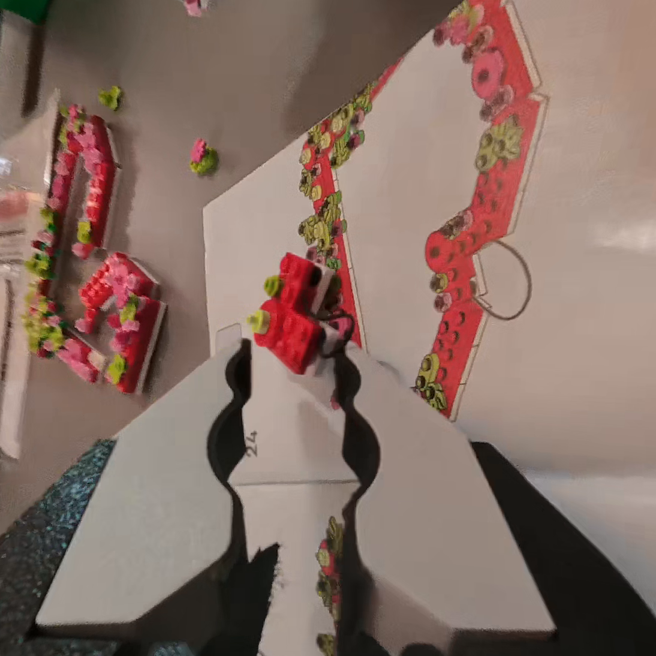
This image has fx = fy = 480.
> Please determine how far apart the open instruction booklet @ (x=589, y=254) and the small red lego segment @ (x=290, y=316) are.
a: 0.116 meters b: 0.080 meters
b
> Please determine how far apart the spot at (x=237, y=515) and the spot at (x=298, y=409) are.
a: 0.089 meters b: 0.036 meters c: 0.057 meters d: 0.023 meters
a
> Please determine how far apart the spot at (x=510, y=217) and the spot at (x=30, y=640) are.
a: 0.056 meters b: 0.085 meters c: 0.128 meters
c
